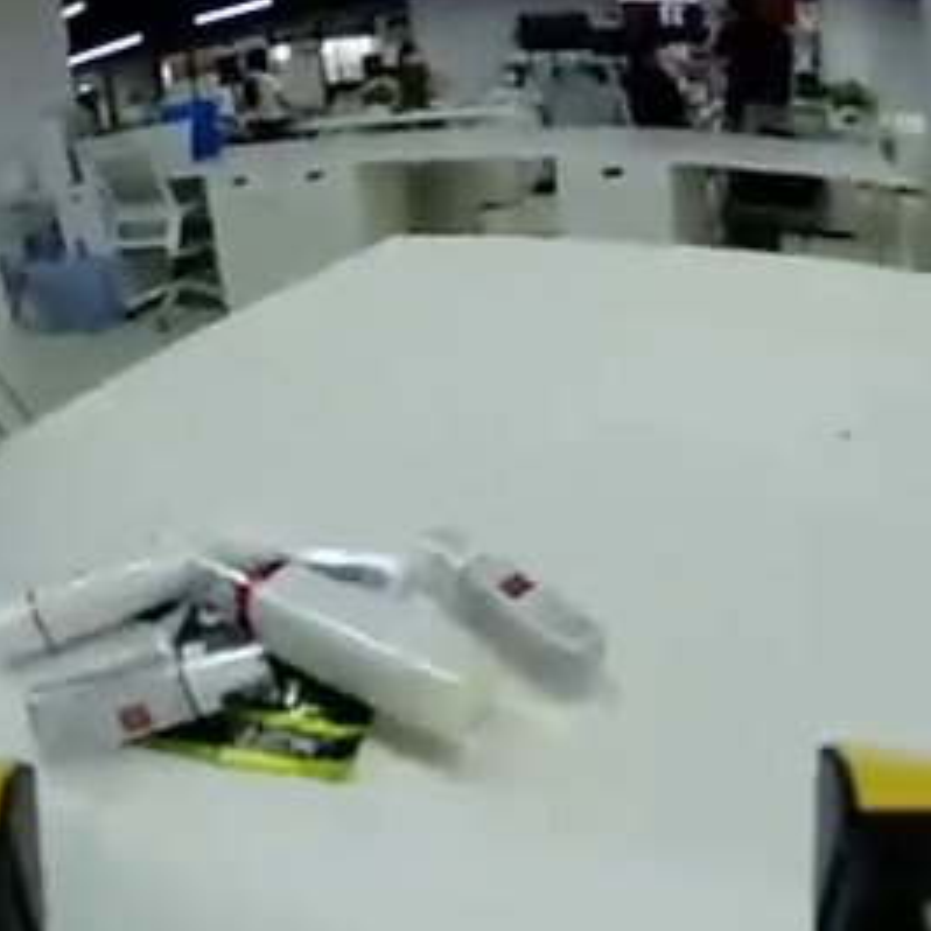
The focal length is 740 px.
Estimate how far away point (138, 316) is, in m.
3.466
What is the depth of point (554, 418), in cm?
56.2
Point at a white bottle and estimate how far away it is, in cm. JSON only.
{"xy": [372, 642], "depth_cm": 31.0}
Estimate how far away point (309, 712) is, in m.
0.317
